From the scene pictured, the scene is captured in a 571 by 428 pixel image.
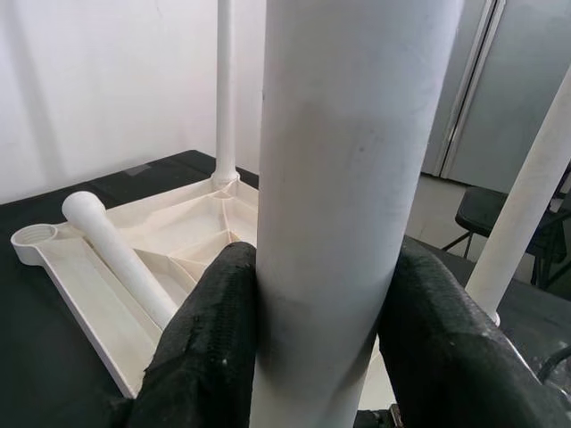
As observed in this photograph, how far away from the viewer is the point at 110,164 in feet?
2.400

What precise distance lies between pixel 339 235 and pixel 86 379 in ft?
1.126

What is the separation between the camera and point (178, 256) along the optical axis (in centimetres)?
45.2

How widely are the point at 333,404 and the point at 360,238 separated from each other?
0.045m

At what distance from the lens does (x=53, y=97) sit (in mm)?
591

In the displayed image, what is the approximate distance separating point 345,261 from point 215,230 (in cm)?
47.0

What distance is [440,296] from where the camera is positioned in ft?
0.215

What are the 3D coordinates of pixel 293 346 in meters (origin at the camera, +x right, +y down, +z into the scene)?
(0.001, 0.028, 0.076)

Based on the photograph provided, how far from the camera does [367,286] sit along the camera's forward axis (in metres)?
0.070

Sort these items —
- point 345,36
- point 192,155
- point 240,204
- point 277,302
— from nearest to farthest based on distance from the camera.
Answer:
point 345,36 → point 277,302 → point 240,204 → point 192,155

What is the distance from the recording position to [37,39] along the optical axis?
1.778 ft

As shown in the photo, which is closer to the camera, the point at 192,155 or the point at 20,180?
the point at 20,180

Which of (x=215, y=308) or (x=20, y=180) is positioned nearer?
(x=215, y=308)

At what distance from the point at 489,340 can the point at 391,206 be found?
0.026m

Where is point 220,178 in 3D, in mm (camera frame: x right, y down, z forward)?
(-120, -62, 632)

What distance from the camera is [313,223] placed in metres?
0.064

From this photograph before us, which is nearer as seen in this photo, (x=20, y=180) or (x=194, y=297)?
(x=194, y=297)

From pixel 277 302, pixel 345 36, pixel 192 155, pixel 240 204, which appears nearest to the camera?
pixel 345 36

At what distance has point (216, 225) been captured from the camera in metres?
0.533

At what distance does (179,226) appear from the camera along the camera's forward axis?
51.8 centimetres

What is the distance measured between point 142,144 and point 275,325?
786 mm

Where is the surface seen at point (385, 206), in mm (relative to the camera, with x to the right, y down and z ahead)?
(17, -1, 63)
